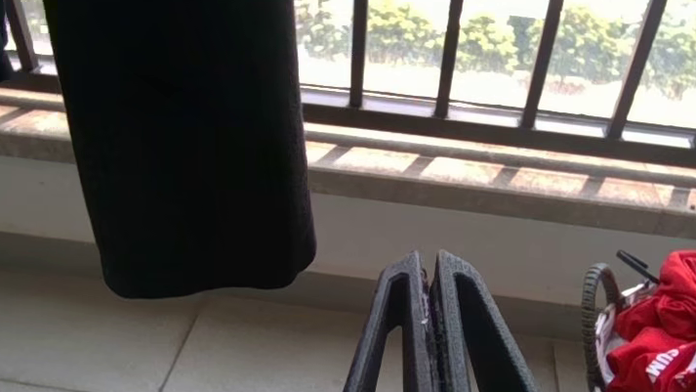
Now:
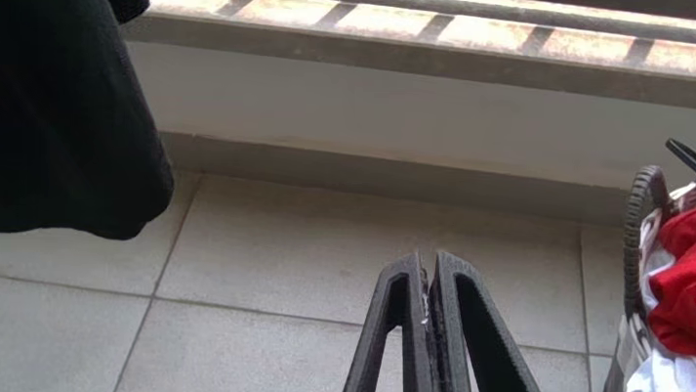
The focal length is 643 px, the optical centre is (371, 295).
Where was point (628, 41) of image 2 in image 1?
[582, 179]
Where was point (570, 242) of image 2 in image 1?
[545, 356]
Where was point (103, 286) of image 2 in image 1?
[110, 391]
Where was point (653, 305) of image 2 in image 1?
[611, 379]
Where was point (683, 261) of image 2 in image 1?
[634, 341]
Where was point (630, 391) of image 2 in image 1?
out of view
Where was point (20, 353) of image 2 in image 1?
out of view
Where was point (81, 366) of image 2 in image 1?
out of view
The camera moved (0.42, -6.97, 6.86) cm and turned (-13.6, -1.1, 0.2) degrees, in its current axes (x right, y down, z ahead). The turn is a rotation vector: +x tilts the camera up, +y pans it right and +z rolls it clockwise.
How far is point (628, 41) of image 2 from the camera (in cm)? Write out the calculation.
In image 1: (582, 179)
Lens distortion: small
Without the rotation = (582, 179) rotated by (13.6, 1.1, -0.2) degrees = (612, 9)
Shift in y = 9 - 41 = -32 px
Pixels from centre = 9 - 295 = -286 px
Depth = (focal length * move down - pixels from centre * move ahead) / shift = (643 * (-6.97) - (-286) * 6.86) / (-32) = (-4481.71 - (-1961.96)) / (-32) = -2519.75 / (-32) = 78.7 cm
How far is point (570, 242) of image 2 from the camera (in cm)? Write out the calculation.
In image 1: (545, 356)
Lens distortion: small
Without the rotation = (545, 356) rotated by (13.6, 1.1, -0.2) degrees = (559, 202)
Shift in y = 202 - 242 = -40 px
Pixels from centre = 202 - 295 = -93 px
Depth = (focal length * move down - pixels from centre * move ahead) / shift = (643 * (-6.97) - (-93) * 6.86) / (-40) = (-4481.71 - (-637.98)) / (-40) = -3843.73 / (-40) = 96.1 cm
